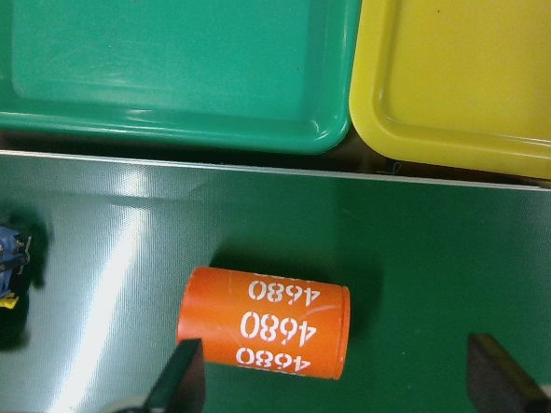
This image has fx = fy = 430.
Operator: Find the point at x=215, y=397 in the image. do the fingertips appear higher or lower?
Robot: higher
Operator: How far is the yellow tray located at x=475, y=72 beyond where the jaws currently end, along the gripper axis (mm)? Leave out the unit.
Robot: 142
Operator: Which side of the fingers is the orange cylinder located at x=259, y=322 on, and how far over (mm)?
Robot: left 31
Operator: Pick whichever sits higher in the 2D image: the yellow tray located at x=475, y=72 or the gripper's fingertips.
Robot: the yellow tray located at x=475, y=72
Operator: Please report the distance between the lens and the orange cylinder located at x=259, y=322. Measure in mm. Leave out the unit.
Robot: 201
